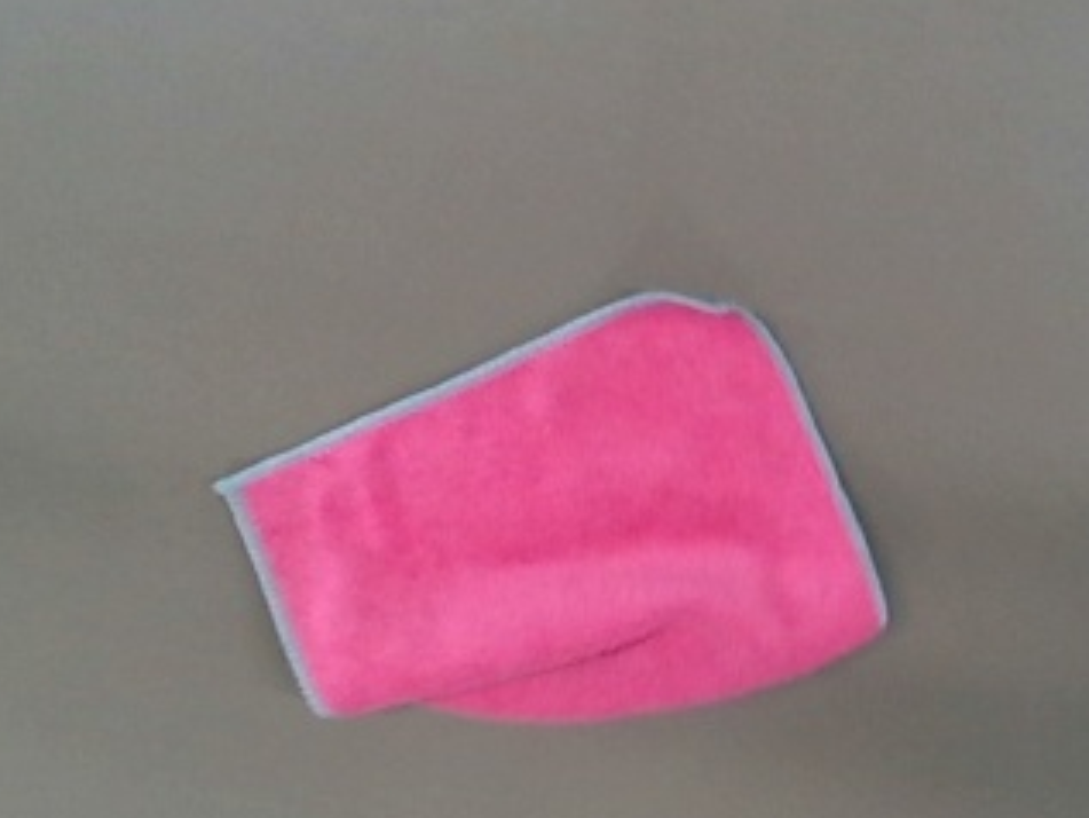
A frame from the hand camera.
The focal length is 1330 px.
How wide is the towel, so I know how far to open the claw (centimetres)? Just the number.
15.9
